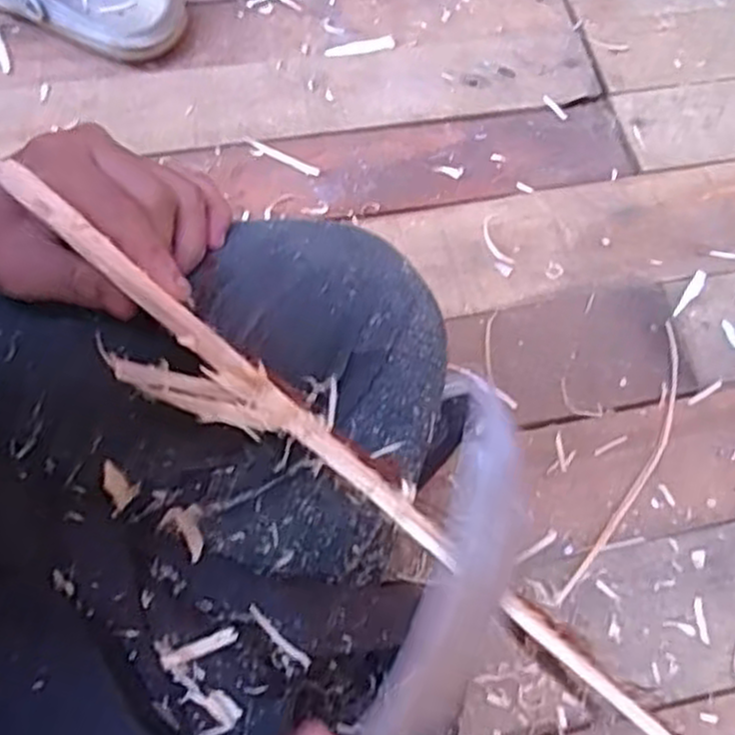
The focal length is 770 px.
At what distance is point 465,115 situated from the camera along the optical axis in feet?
2.145

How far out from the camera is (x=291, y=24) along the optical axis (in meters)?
0.707

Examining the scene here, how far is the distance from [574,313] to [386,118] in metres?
0.240

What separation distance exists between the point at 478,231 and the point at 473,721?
1.138ft

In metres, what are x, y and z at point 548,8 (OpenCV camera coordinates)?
(0.183, -0.360, 0.706)

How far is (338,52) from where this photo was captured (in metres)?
0.685

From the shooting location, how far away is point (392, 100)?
25.92 inches

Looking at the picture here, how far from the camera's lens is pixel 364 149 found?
0.646 metres

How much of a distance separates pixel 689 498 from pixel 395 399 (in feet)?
0.959

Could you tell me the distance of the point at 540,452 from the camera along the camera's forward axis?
0.540m

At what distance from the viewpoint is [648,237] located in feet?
1.980

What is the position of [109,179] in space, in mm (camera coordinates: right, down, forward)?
(-102, -80, 319)

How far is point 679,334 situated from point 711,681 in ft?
0.768

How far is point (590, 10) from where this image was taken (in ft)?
2.296

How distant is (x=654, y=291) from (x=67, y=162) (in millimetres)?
439

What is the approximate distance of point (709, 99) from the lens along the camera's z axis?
656 millimetres

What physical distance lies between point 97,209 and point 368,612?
20.0cm

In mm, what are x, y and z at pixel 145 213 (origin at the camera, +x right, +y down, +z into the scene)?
(-87, -66, 316)
